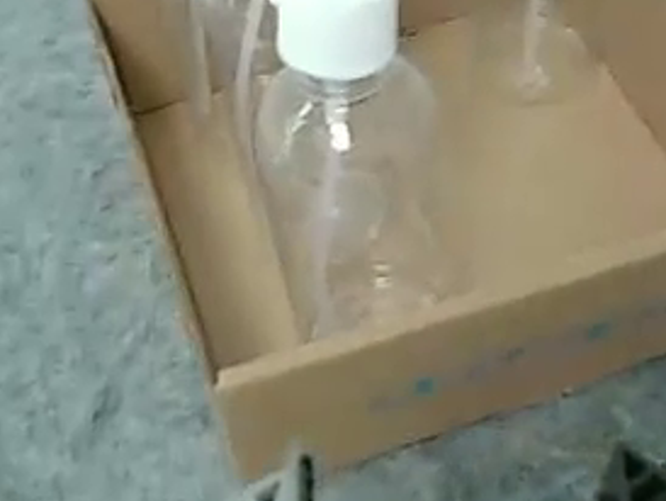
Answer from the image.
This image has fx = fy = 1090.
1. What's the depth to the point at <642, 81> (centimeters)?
34.3 centimeters
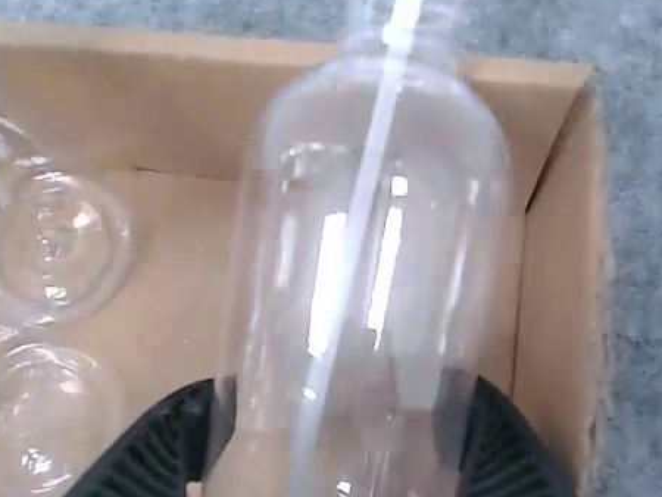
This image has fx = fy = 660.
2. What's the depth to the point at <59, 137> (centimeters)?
16.5 centimeters
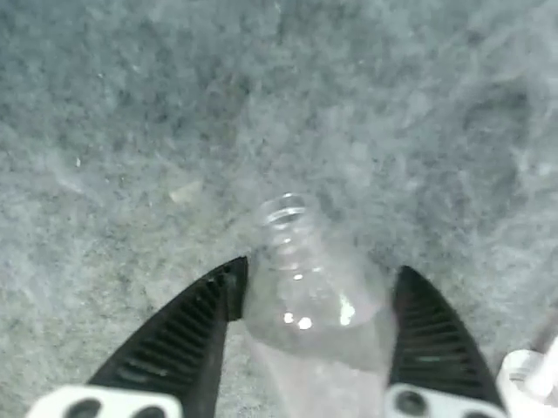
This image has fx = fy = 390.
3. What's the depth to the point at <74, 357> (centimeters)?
15.0 centimeters
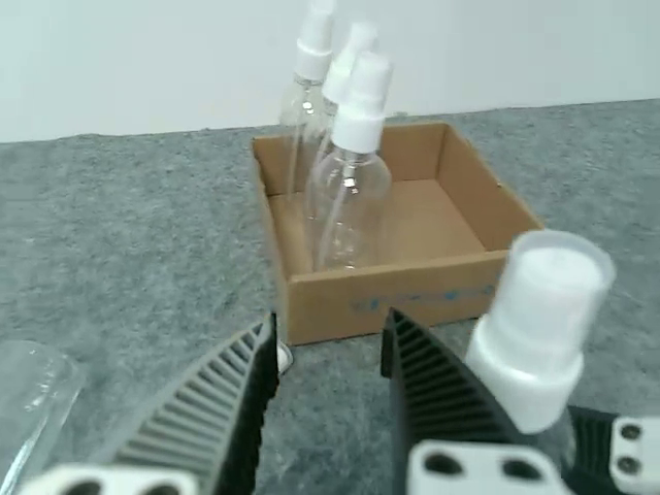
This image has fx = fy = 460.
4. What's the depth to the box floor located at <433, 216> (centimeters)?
36.6 centimeters
